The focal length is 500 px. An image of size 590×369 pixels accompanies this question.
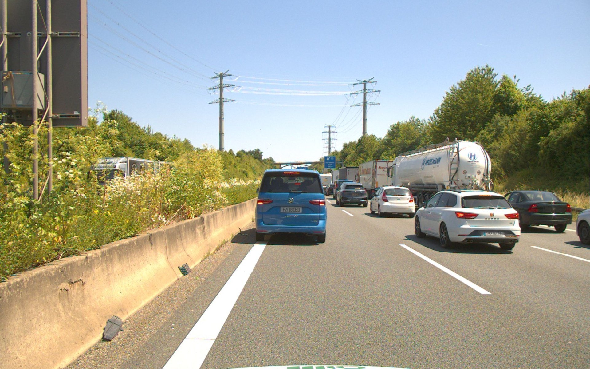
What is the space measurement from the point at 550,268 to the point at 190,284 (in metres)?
6.67

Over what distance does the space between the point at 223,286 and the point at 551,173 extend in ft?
127

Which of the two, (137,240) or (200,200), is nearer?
(137,240)

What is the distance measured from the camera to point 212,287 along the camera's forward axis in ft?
24.1

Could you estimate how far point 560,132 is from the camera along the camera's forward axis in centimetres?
3676

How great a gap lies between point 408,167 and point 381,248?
72.2 feet

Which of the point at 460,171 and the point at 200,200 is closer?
the point at 200,200

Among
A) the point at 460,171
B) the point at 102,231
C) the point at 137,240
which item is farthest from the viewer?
the point at 460,171

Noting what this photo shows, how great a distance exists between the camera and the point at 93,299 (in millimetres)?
4918

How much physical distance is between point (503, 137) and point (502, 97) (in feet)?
22.1

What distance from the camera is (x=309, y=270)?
8.88 meters

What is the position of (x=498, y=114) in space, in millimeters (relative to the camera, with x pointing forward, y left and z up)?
(58958, -23650, 7531)

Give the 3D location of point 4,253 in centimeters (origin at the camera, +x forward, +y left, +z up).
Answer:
(355, 212, -49)

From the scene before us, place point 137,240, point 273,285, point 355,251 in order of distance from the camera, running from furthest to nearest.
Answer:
point 355,251 > point 273,285 > point 137,240

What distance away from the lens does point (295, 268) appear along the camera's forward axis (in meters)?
9.04

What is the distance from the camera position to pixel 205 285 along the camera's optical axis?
293 inches

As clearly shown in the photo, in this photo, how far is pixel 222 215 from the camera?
42.9 feet

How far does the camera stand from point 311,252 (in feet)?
37.6

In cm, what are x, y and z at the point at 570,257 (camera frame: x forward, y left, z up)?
(1088, -594, -158)

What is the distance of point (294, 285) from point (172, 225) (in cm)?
253

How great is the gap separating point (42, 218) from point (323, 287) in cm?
421

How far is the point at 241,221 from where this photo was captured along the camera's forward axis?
55.1ft

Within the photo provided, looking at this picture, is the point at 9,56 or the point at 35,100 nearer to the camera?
the point at 35,100
